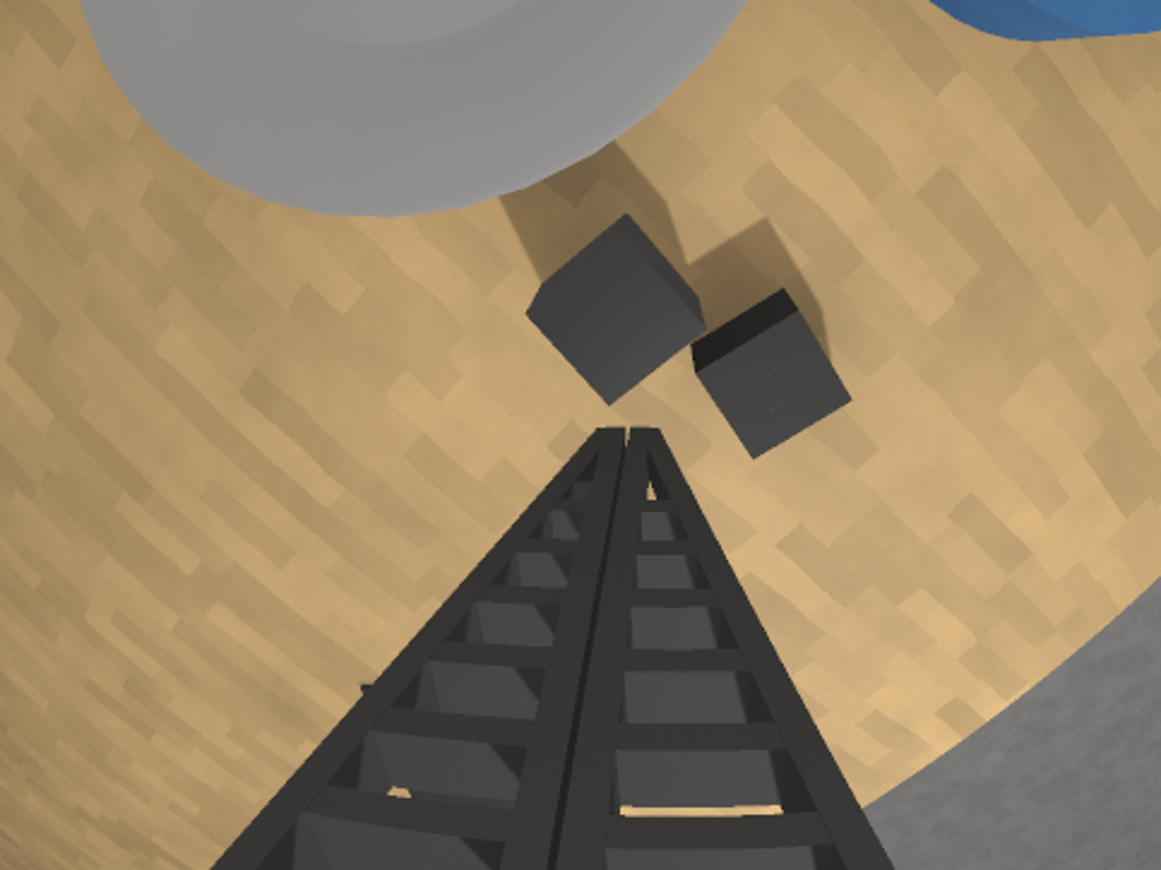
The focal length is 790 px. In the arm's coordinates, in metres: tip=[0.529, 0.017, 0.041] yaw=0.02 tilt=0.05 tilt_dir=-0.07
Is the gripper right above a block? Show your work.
Block: pixel (616, 311)
Spot straight below the gripper: (634, 329)
Error right in the picture ≈ -0.005 m
Error up in the picture ≈ 0.005 m
Picture right, in the arm's axes = (cos(yaw), sin(yaw)) = (cos(0.02), sin(0.02)) = (1.000, 0.020)
Picture up, in the arm's axes = (-sin(yaw), cos(yaw)) = (-0.020, 1.000)
Move = error right · picture right + error up · picture up = -0.005 · (1.000, 0.020) + 0.005 · (-0.020, 1.000) = (-0.005, 0.005) m
New position = tip + move = (0.529, 0.017) + (-0.005, 0.005) = (0.524, 0.022) m
Length of the move = √((-0.005)² + 0.005²) = 0.007 m
Lined up (within 0.02 m)? 0.007 < 0.02, so yes
